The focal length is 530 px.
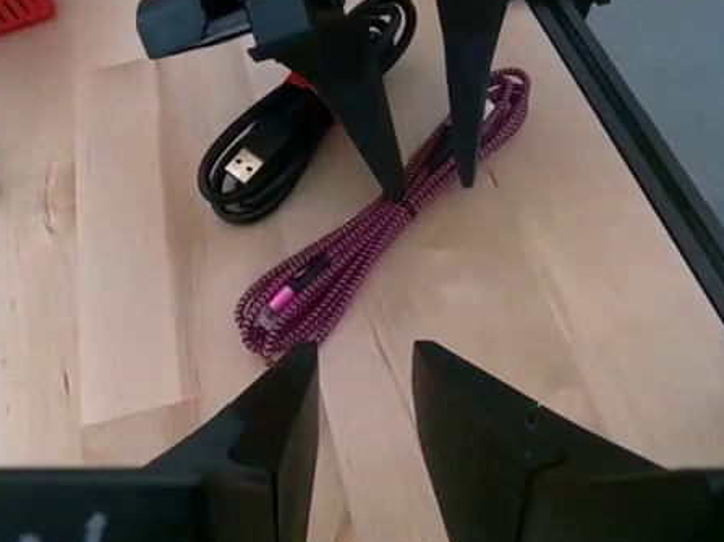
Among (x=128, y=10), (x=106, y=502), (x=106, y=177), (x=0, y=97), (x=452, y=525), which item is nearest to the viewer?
(x=106, y=502)

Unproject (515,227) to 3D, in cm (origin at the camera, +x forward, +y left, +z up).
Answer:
(22.2, -6.3, 1.8)

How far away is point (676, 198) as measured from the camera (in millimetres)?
225

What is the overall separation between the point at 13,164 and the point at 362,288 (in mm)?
185

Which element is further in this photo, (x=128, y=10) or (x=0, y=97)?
(x=128, y=10)

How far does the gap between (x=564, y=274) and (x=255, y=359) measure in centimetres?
12.5

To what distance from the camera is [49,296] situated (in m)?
0.214

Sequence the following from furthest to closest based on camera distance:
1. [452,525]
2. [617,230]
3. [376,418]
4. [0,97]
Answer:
[0,97] → [617,230] → [376,418] → [452,525]

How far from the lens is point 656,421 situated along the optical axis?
0.187 meters

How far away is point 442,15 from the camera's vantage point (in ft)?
0.569

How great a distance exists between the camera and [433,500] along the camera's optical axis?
0.177 meters

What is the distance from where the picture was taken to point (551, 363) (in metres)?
0.196

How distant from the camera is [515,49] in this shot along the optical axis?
0.871ft

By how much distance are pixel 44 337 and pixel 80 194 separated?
70 millimetres

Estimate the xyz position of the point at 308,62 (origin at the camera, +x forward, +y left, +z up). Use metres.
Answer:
(0.187, 0.019, 0.075)

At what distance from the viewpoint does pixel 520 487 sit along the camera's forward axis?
63 mm

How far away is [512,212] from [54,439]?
0.203 metres

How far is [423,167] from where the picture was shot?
9.10 inches

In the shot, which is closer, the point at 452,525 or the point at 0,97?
the point at 452,525

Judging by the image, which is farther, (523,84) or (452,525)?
(523,84)

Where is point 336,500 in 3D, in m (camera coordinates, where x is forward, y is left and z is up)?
(0.177, 0.009, -0.078)

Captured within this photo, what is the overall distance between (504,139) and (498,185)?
0.023 m

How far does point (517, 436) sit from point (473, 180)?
0.536ft
